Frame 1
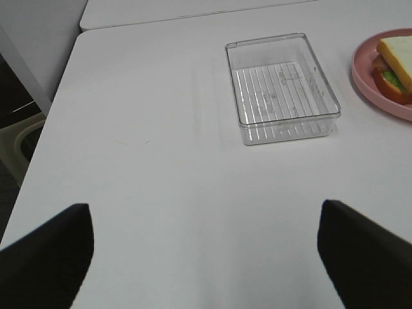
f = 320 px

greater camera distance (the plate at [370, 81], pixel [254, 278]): plate at [370, 81]
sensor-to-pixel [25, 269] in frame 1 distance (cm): 7.8
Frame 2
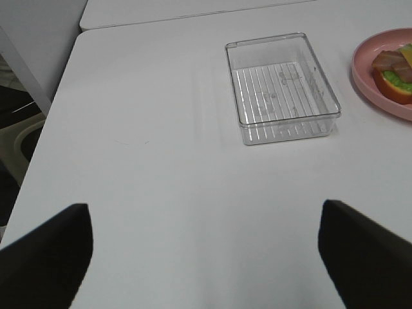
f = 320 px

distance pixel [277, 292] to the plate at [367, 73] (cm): 36.9
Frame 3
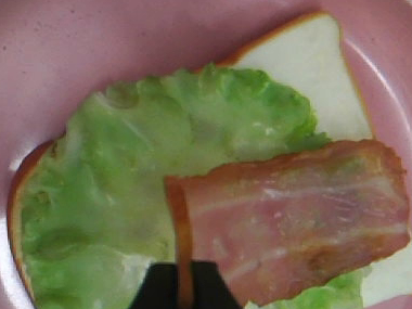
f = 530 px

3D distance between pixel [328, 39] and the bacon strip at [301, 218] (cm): 6.3
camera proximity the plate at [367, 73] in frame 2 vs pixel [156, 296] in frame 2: pixel [156, 296] in frame 2
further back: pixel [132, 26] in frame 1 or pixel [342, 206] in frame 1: pixel [132, 26] in frame 1
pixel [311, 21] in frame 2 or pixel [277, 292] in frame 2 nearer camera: pixel [277, 292] in frame 2
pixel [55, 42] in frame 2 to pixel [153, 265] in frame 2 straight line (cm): 47.0
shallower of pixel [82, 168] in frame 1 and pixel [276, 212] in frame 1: pixel [276, 212] in frame 1
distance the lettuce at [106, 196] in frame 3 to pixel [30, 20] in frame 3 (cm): 6.3
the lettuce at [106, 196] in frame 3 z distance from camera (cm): 16.4
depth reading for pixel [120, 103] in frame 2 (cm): 53.6
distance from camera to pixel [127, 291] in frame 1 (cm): 34.1
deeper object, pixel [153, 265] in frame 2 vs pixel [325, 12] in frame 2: pixel [325, 12] in frame 2
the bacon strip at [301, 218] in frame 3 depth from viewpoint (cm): 16.4
